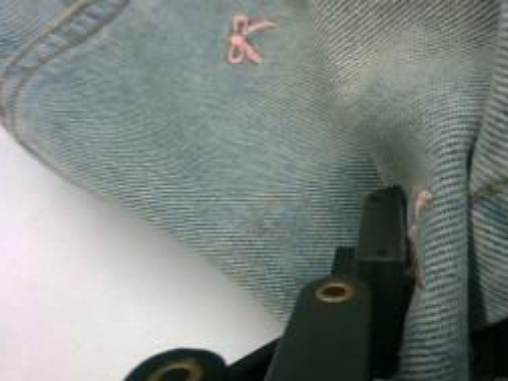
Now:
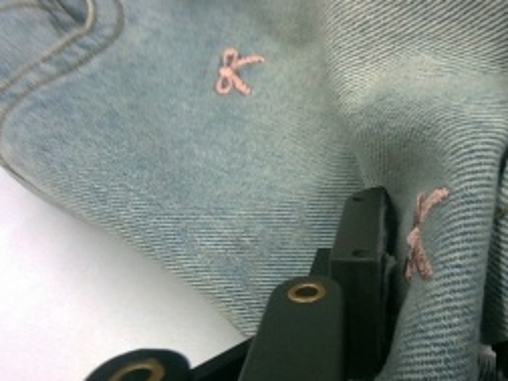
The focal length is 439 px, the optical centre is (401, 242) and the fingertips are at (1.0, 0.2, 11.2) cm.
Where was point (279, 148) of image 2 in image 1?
[296, 123]
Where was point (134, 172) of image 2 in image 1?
[151, 150]
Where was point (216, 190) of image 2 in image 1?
[235, 170]
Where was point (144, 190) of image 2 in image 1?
[162, 170]
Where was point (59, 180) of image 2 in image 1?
[76, 158]
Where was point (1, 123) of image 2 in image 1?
[14, 99]
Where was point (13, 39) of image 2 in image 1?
[20, 9]
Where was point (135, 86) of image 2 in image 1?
[146, 58]
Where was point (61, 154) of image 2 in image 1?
[77, 131]
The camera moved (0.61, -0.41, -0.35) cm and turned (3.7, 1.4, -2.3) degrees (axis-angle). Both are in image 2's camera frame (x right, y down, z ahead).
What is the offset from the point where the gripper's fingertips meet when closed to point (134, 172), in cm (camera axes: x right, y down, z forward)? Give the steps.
In image 1: (151, 150)
Lens distortion: small
Without the rotation = (151, 150) rotated by (-3.7, -1.4, 2.3) degrees = (143, 168)
Parallax in x = 143 − 134 = 9 px, too small to triangulate
Depth ≈ 12.4 cm
Right of the camera = (x − centre x) × depth ÷ focal length = (134 − 401) × 12.4 ÷ 439 = -7.5 cm
Down from the camera = (y − centre y) × depth ÷ focal length = (172 − 242) × 12.4 ÷ 439 = -2.0 cm
From the fingertips = (right, down, depth) − fingertips = (-7.5, -2.0, 12.4) − (1.0, 0.2, 11.2) = (-8.5, -2.2, 1.2) cm
Between the fingers? no
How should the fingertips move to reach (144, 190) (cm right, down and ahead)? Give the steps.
In image 1: (162, 170)
Lens distortion: small
Without the rotation = (162, 170) rotated by (-3.7, -1.4, 2.3) degrees = (153, 188)
Parallax in x = 153 − 144 = 9 px, too small to triangulate
Depth ≈ 12.1 cm
Right of the camera = (x − centre x) × depth ÷ focal length = (144 − 401) × 12.1 ÷ 439 = -7.1 cm
Down from the camera = (y − centre y) × depth ÷ focal length = (190 − 242) × 12.1 ÷ 439 = -1.4 cm
From the fingertips = (right, down, depth) − fingertips = (-7.1, -1.4, 12.1) − (1.0, 0.2, 11.2) = (-8.1, -1.6, 0.9) cm
Between the fingers? no
